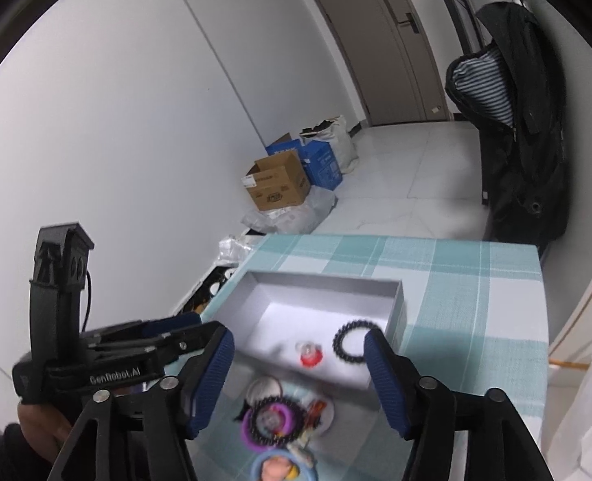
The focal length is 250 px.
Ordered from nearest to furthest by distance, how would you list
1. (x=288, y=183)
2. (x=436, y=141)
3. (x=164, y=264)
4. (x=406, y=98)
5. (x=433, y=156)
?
(x=164, y=264) < (x=288, y=183) < (x=433, y=156) < (x=436, y=141) < (x=406, y=98)

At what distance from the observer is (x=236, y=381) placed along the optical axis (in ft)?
0.791

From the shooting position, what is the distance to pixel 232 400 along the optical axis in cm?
22.2

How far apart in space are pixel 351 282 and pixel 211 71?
52.78 inches

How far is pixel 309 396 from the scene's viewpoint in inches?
7.71

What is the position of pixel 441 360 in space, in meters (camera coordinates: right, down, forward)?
(0.128, 0.101, 0.174)

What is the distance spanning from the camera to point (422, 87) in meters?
1.745

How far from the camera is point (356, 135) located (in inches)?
88.01

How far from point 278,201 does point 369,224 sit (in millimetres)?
448

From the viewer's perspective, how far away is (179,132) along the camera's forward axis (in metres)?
0.982

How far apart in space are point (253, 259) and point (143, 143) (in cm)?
84.8

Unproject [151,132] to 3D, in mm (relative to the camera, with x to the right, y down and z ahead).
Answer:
(-616, -477, 878)

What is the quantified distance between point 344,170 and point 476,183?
833mm

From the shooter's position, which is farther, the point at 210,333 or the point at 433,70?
the point at 433,70

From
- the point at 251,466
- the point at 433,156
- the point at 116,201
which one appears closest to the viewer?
the point at 251,466

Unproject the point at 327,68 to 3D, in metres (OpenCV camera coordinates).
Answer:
(0.267, -1.560, 1.860)

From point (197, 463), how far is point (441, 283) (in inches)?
12.89

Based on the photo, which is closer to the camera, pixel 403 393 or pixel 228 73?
pixel 403 393

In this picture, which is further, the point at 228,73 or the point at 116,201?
the point at 228,73

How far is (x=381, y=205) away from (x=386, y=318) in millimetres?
1010

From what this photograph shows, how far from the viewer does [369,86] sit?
2027 mm

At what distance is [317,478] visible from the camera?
0.428 feet

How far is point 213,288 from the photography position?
3.549ft
